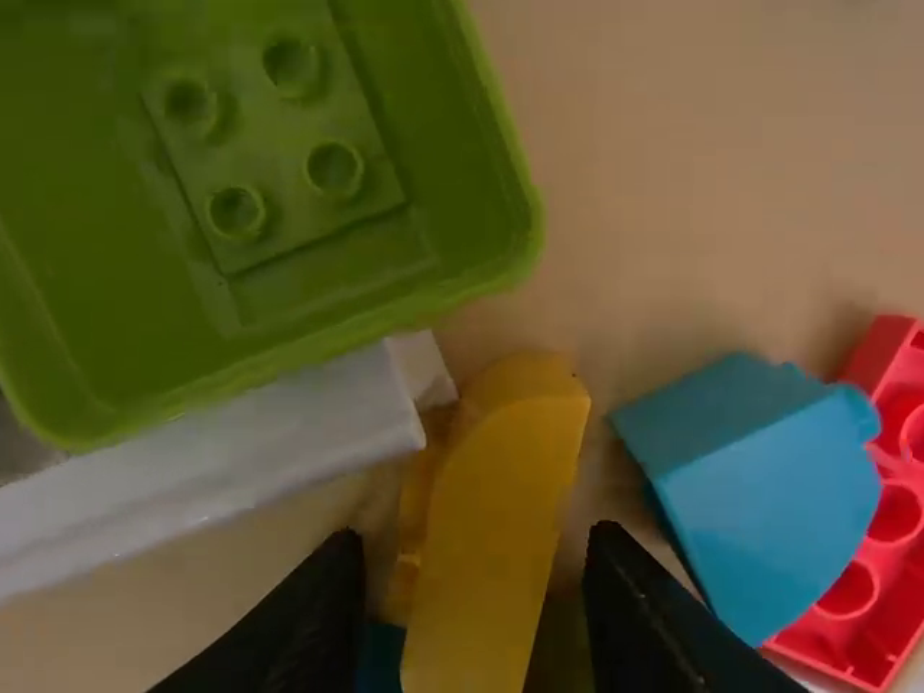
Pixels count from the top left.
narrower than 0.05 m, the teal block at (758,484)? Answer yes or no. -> Yes
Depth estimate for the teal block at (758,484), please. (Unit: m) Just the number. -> 0.080
